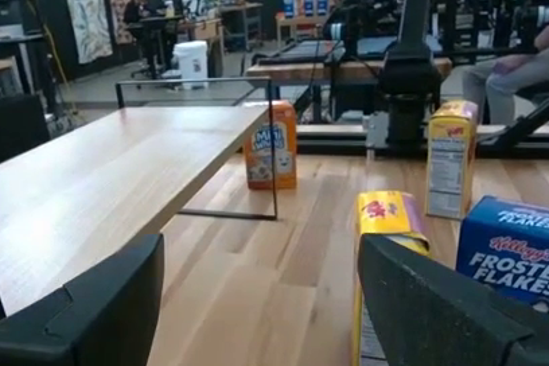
which way to nudge the arm for the yellow cereal box at [388, 209], left or right Right, no doubt.
how far till the fingertips are even with the yellow cereal box at [388, 209]
Roughly is fine. Still 17 cm.
how far sideways is the blue cereal box at [530, 248] from the tool tip
Roughly is fine. For the blue cereal box at [530, 248]: 17 cm right.
